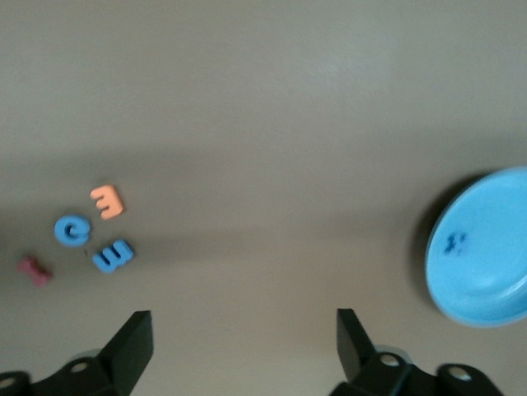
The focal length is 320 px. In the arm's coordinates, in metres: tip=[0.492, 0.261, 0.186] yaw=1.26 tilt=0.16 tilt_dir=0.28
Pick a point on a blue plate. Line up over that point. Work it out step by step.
Blue plate: pixel (476, 253)
Going straight down, the gripper lands at: (237, 211)
Offset right in the image ≈ 0.294 m
Offset up in the image ≈ -0.068 m
Image right, in the arm's axes = (cos(yaw), sin(yaw)) = (cos(1.26), sin(1.26)) = (0.306, 0.952)
Image up, in the arm's axes = (-sin(yaw), cos(yaw)) = (-0.952, 0.306)
Move = offset right × image right + offset up × image up = 0.294 × (0.306, 0.952) + (-0.068) × (-0.952, 0.306) = (0.155, 0.259) m
New position = tip + move = (0.492, 0.261) + (0.155, 0.259) = (0.647, 0.520) m
Length of the move = √(0.155² + 0.259²) = 0.302 m
Lined up before moving (within 0.02 m)? 0.302 ≥ 0.02, so no
